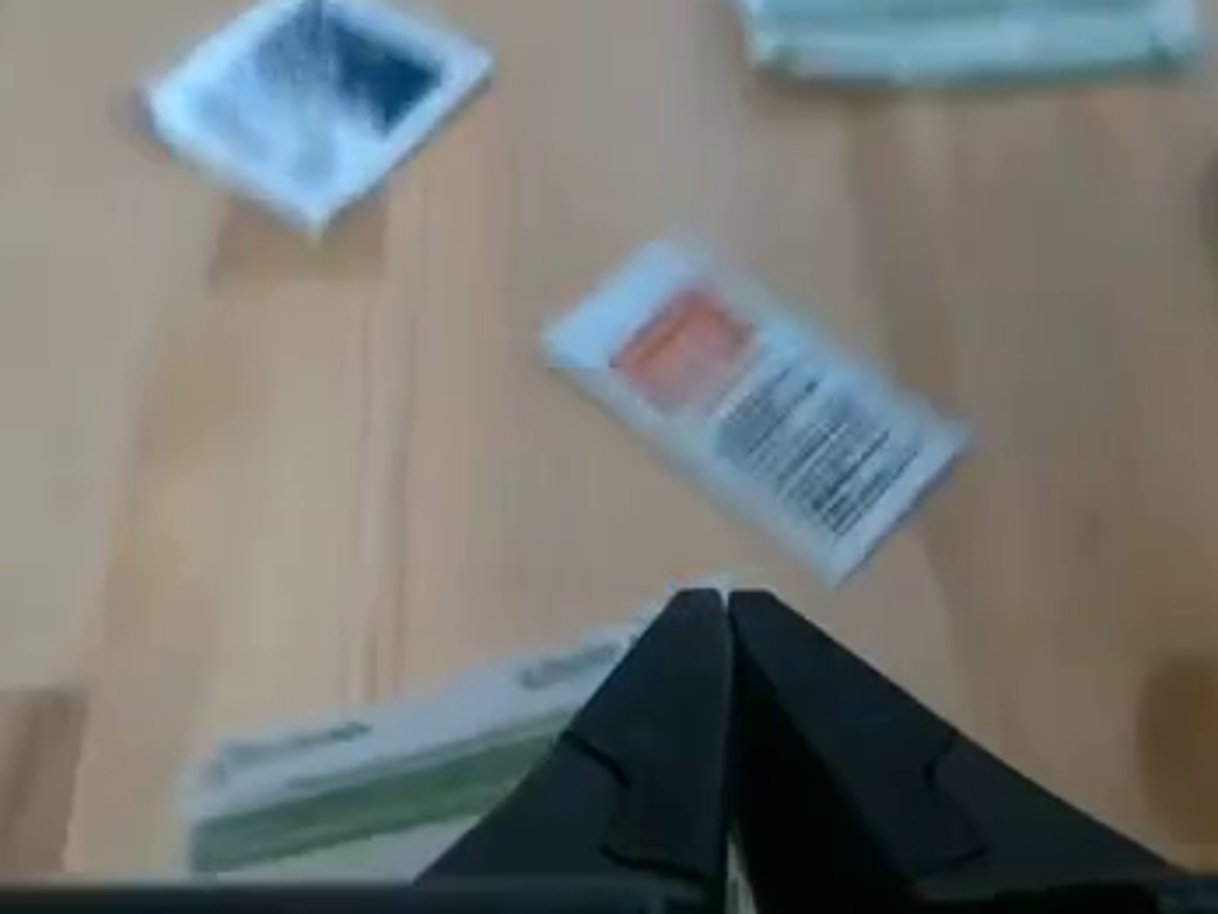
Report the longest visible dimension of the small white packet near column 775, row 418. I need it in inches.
It's 2.5 in long.

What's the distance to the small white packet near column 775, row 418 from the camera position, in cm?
Roughly 18.3 cm.

